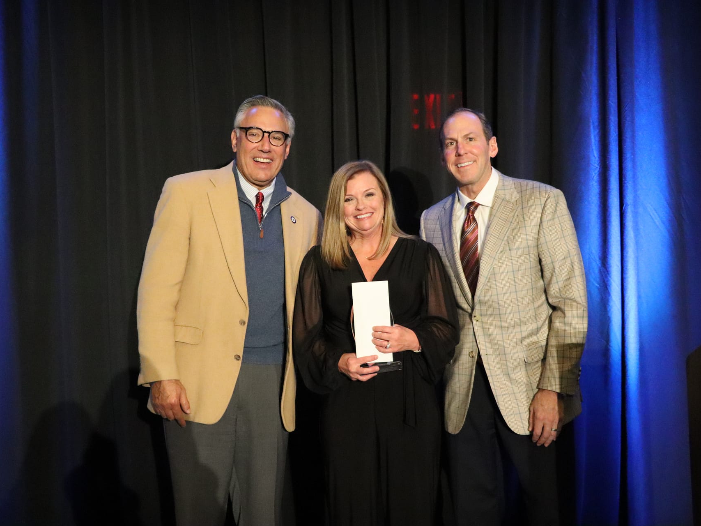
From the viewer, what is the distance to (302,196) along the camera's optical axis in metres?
2.93

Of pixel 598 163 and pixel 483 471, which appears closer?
pixel 483 471

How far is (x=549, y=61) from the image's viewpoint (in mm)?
2941

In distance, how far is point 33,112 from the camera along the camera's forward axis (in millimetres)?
2870

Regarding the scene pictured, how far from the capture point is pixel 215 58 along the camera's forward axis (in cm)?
289

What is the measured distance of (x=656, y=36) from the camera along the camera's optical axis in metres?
2.94

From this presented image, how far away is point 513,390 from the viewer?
2.09m

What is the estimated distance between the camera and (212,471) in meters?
2.12

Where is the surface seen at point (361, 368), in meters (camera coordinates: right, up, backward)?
(0.04, -0.35, -1.88)

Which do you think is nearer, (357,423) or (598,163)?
(357,423)

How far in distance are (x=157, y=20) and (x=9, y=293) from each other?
5.14ft

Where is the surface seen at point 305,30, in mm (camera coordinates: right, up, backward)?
(-232, 1206, -2923)

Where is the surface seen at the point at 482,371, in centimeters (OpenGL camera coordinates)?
(51, -42, -216)

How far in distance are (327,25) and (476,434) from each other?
2.13 m

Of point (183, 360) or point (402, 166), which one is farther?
point (402, 166)

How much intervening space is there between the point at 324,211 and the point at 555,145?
1421 mm

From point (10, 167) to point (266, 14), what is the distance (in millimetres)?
1509

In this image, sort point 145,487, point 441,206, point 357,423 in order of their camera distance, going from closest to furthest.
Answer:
point 357,423 → point 441,206 → point 145,487

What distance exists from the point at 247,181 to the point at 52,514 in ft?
6.62

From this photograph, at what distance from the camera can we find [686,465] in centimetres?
286

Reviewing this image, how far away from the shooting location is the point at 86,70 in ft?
9.43

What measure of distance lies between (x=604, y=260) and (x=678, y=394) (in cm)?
78

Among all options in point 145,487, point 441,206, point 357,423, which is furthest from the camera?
point 145,487
